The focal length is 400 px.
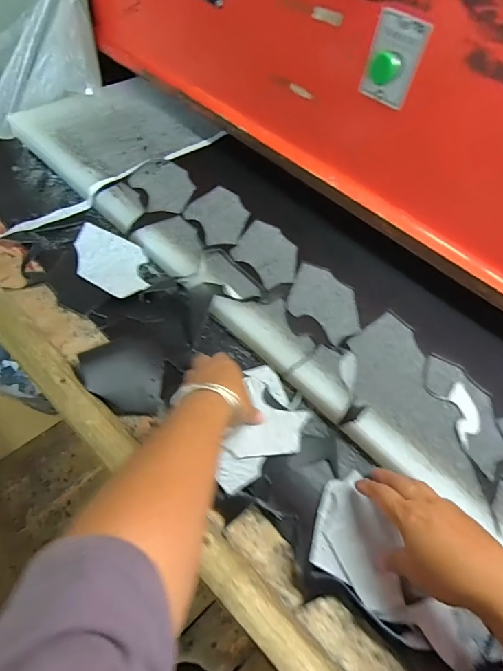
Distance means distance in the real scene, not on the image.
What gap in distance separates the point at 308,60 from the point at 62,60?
1.679 ft

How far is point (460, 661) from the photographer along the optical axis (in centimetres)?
35.9

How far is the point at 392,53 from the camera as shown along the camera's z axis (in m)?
0.463

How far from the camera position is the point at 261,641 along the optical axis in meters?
0.326

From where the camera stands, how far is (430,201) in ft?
1.746

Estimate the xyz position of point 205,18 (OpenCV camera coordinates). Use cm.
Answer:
(-7.4, -50.4, 62.9)

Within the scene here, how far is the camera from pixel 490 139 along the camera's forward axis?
17.78 inches

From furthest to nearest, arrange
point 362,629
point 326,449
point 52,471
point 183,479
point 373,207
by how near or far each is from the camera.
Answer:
point 52,471 → point 373,207 → point 326,449 → point 362,629 → point 183,479

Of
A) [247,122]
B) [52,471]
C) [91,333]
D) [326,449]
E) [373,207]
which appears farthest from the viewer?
[52,471]

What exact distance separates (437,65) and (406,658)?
23.93 inches

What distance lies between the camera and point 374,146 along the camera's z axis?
1.786 ft

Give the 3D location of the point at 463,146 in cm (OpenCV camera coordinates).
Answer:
(25.4, -22.7, 47.5)

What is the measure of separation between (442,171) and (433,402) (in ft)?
0.962

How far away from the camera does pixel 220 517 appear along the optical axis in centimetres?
40.7

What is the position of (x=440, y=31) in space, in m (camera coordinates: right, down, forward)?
(0.204, -0.326, 0.426)

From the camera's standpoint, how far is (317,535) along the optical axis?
0.412 meters

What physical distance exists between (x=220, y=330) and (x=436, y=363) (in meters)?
0.294

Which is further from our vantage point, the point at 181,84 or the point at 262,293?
the point at 181,84

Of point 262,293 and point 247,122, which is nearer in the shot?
point 262,293

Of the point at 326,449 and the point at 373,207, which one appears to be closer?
the point at 326,449

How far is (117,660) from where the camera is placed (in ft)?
0.548

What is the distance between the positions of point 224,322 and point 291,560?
0.302 metres

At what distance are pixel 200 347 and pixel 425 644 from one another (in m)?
0.394
